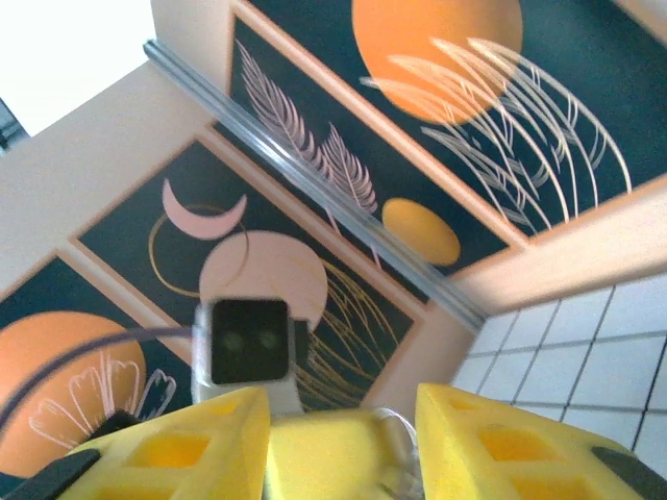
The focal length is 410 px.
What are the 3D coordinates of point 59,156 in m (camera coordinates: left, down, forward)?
(0.524, -0.187, 0.782)

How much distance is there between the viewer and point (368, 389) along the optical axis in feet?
2.661

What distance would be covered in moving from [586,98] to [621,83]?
0.118 ft

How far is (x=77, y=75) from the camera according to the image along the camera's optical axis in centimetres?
131.3

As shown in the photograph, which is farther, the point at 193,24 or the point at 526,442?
the point at 193,24

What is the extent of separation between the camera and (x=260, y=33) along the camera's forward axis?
2.245 feet

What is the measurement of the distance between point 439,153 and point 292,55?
0.292 metres

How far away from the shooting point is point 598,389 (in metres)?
0.481

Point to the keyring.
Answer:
(402,438)

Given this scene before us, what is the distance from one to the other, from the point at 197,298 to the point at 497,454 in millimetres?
768

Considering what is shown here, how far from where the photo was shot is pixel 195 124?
34.63 inches

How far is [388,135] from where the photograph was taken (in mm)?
680

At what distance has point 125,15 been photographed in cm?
89.2

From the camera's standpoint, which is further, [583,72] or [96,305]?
[96,305]

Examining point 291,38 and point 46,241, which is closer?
point 291,38

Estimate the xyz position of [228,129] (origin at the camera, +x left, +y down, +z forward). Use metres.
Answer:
(0.228, -0.272, 0.897)

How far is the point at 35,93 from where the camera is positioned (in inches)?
69.33

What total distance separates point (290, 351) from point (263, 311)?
0.079 feet
